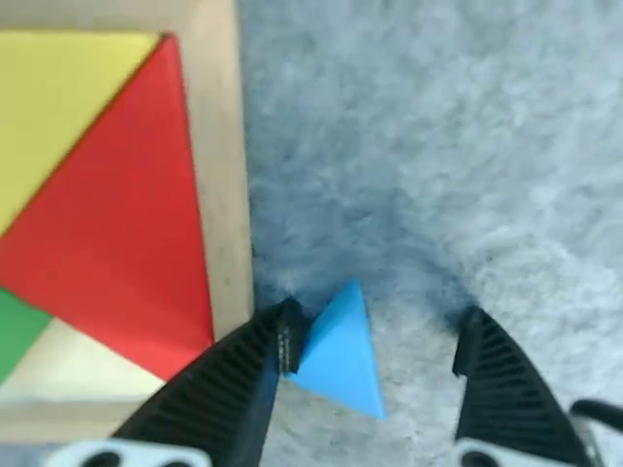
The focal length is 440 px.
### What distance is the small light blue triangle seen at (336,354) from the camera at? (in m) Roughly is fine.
around 0.11 m

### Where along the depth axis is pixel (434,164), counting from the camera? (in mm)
around 95 mm

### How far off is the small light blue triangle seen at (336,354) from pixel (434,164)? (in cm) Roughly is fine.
around 5 cm

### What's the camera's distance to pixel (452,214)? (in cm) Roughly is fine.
around 10 cm

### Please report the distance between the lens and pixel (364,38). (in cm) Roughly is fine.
around 8 cm

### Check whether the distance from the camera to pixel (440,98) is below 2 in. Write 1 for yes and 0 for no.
0

